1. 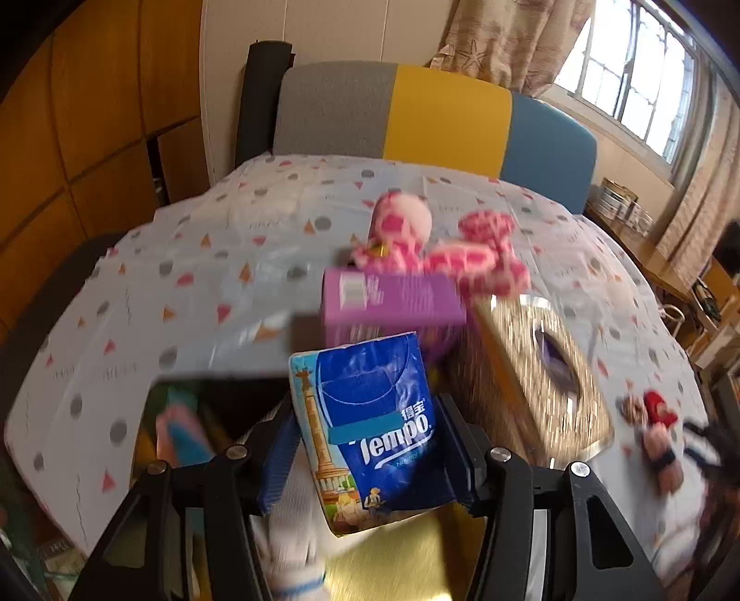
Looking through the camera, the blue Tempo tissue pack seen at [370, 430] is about 9.6 centimetres away.
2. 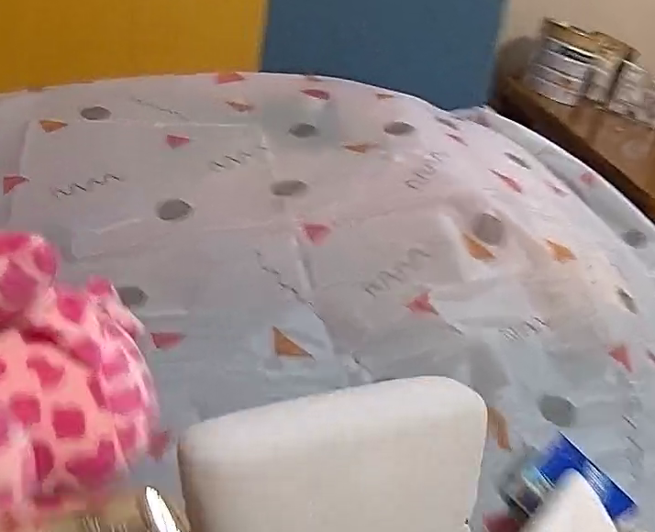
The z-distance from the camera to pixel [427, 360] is 37.8 centimetres.
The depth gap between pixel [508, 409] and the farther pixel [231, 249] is 10.2 centimetres.
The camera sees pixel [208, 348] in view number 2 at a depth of 36.8 centimetres.
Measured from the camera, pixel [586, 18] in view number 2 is 114.5 centimetres away.
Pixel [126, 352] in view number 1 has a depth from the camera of 28.1 centimetres.
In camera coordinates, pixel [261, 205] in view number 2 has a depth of 50.5 centimetres.
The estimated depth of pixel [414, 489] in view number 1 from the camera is 9.0 centimetres.
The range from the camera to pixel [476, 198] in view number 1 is 62.5 centimetres.
